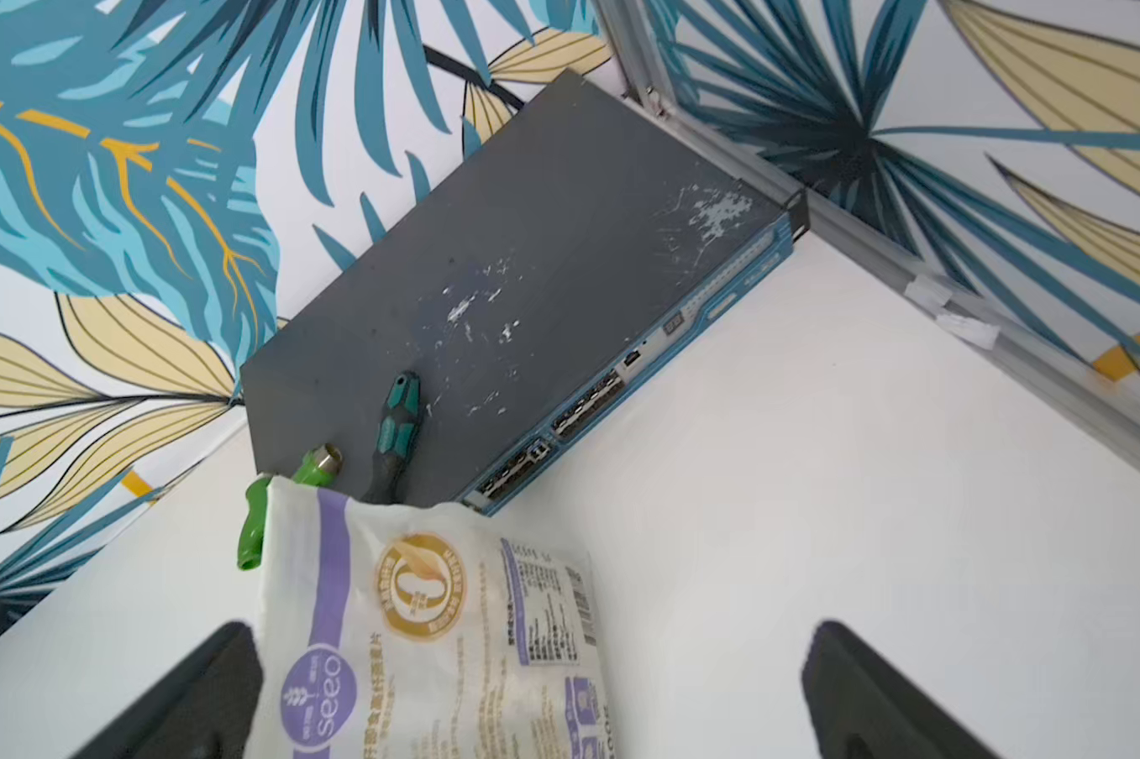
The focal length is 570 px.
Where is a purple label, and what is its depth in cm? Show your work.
Pixel: (320, 683)
Edge pixels: (285, 677), (345, 719)
Apparent size = √((345 − 285)² + (719 − 677)²) = 73 px
Actual size ≈ 2.7 cm
Distance = focal length × actual size / apparent size = 570 × 2.7 / 73 = 21.1 cm
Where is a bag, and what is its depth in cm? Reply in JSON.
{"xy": [433, 673], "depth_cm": 23.6}
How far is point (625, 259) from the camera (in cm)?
41.7
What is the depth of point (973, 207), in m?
0.33
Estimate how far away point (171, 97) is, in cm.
44.6
